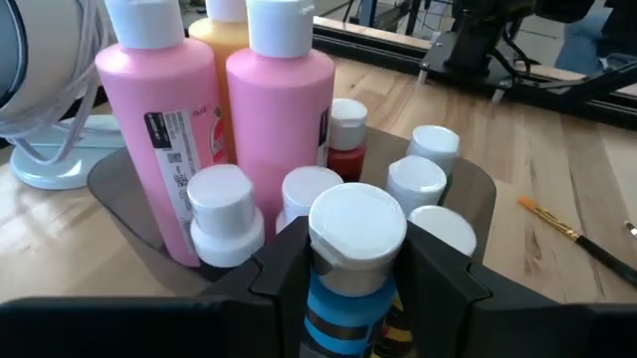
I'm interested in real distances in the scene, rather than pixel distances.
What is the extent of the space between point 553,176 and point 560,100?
165mm

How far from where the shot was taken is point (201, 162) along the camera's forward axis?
0.524 ft

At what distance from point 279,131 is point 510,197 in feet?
0.809

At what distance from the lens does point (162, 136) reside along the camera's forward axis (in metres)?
0.143

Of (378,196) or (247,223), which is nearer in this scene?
(378,196)

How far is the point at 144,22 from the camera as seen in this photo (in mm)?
122

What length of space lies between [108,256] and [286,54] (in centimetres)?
18.7

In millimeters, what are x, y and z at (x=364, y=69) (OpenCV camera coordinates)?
(68, -173, 494)

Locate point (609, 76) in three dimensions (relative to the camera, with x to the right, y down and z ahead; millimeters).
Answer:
(349, -128, 385)

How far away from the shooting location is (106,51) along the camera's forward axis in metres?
0.134

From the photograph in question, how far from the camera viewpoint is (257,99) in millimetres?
134

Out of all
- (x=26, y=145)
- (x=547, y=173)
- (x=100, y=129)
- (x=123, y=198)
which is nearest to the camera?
(x=123, y=198)

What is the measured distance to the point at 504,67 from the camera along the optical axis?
449 mm

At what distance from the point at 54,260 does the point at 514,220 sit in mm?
347

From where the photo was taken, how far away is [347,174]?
7.94 inches

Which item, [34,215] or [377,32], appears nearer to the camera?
[34,215]

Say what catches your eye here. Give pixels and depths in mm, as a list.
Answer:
- small blue bottle [350, 268]: 88 mm
- tall pink bottles [284, 109]: 136 mm

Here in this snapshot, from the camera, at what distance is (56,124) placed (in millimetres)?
230
